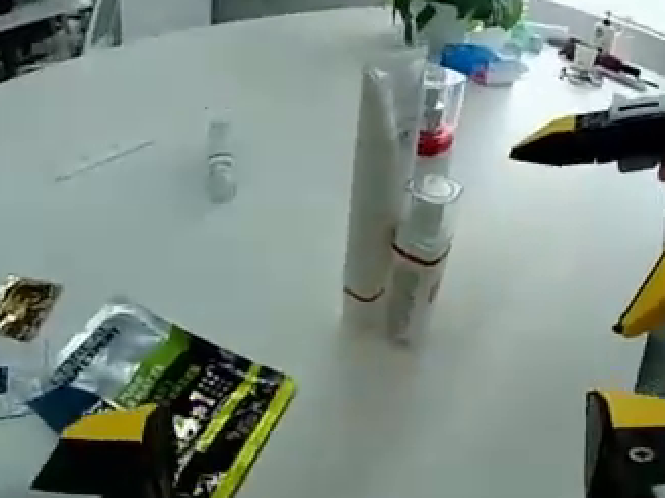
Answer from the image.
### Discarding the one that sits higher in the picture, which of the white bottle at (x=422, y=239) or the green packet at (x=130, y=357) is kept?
the green packet

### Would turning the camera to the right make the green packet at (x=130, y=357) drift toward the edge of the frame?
yes

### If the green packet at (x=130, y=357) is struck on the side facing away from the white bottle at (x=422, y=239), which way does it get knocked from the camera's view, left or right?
right

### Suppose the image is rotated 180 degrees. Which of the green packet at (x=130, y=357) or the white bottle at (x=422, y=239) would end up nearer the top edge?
the green packet

